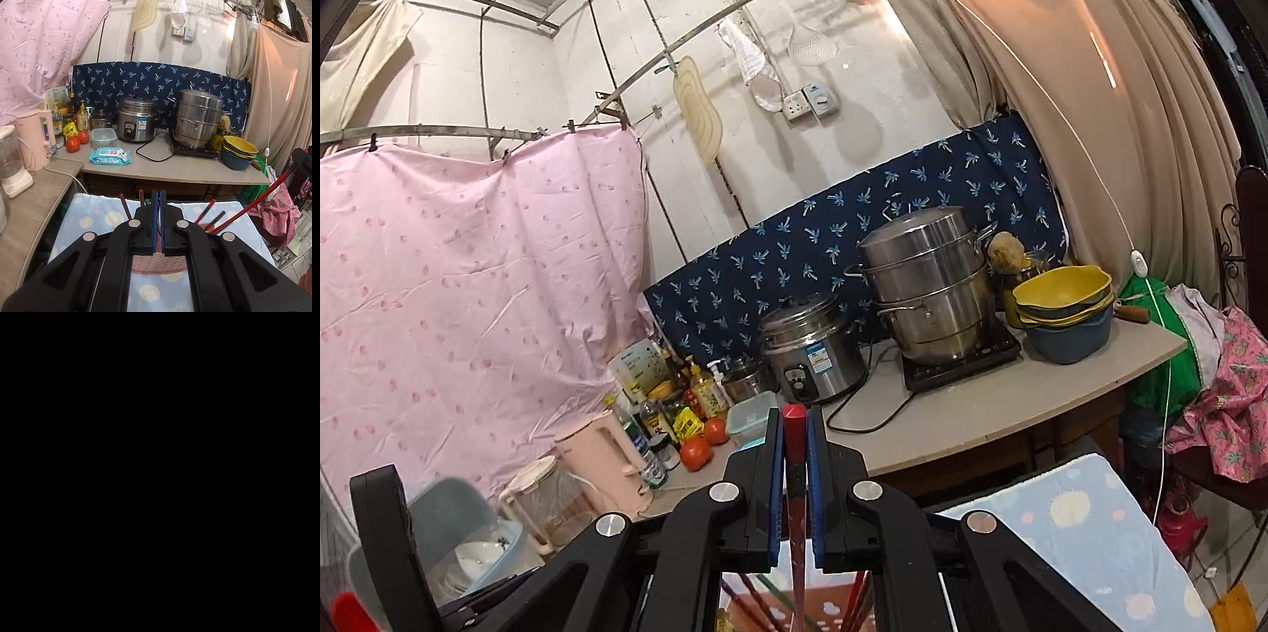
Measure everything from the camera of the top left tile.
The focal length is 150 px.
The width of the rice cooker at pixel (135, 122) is 220 millimetres.
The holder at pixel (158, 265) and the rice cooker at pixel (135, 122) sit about 722 millimetres from each other.
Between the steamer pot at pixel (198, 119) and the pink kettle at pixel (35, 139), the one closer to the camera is the pink kettle.
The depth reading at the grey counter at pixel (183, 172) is 695 millimetres.
